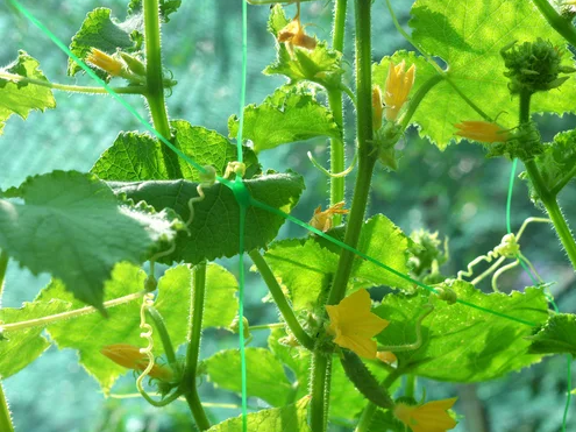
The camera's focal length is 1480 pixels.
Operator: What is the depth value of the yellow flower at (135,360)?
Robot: Approx. 754 mm.
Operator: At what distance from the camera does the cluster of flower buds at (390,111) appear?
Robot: Approx. 748 mm.
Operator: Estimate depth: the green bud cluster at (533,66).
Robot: Approx. 754 mm.
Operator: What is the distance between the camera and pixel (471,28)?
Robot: Approx. 794 mm.
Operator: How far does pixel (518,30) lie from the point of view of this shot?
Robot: Approx. 796 mm.
